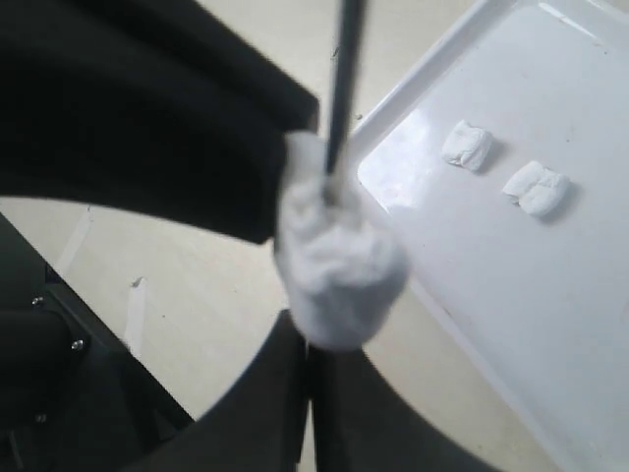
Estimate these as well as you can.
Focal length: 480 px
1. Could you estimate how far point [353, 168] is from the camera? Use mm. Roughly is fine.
341 millimeters
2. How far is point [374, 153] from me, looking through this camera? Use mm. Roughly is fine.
336 millimeters
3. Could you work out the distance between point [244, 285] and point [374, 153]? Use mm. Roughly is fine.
138 millimeters
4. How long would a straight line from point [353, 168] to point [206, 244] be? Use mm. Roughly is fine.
137 millimeters
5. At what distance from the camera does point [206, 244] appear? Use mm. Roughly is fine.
391 millimeters
